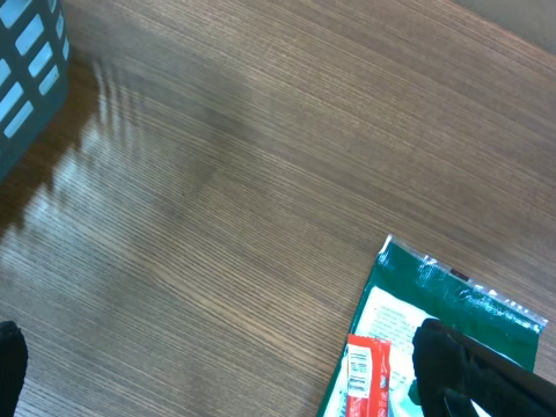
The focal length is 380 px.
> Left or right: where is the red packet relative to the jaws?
Right.
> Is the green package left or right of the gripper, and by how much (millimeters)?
Right: 151 millimeters.
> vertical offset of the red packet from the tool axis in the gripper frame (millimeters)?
Down: 153 millimeters.
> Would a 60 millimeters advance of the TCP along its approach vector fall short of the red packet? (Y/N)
Y.
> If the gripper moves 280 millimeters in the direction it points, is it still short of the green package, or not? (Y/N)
N.
